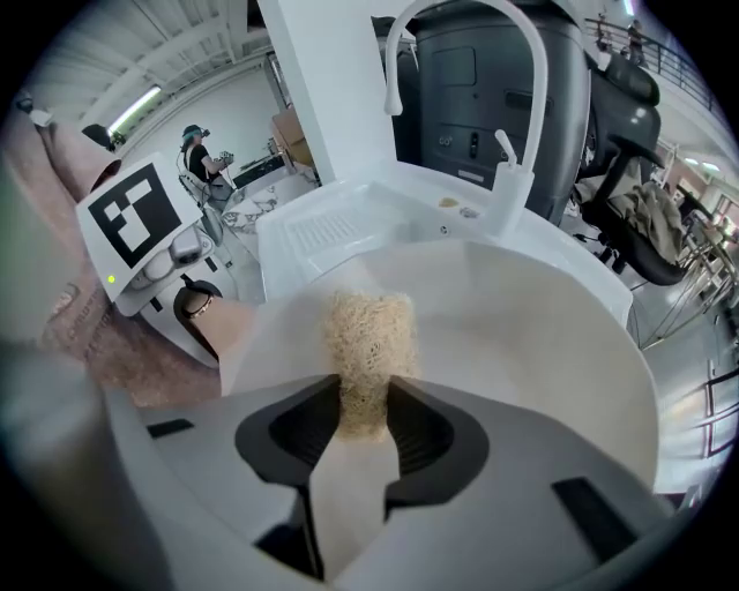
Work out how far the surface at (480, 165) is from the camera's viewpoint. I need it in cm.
About 42.5 centimeters.
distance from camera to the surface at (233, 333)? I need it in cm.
About 11.6 centimeters.
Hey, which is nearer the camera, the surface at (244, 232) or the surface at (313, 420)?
The surface at (313, 420).
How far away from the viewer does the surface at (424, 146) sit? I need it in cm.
About 55.1 centimeters.
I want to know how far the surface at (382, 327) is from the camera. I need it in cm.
About 9.8 centimeters.
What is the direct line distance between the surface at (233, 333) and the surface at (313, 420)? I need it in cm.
About 9.4 centimeters.
